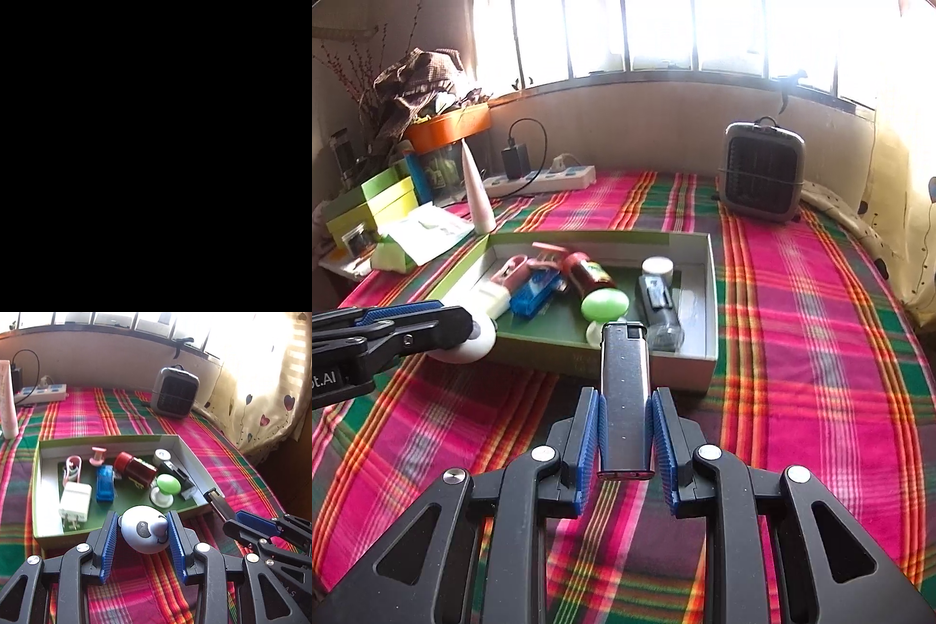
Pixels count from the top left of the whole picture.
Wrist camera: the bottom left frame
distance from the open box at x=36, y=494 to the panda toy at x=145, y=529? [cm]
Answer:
13.2 cm
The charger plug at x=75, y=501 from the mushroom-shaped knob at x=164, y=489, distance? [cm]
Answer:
10.7 cm
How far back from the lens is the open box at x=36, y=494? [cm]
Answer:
15.0 cm
